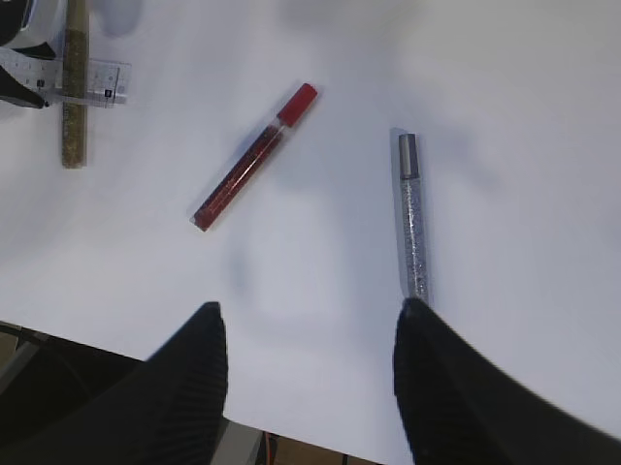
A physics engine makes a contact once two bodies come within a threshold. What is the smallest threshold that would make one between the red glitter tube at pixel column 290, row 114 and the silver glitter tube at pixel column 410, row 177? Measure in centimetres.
7 cm
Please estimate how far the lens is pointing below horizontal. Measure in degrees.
88 deg
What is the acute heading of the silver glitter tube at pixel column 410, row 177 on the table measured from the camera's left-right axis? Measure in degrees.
86 deg
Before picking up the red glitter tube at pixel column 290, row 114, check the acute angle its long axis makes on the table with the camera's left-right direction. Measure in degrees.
50 deg
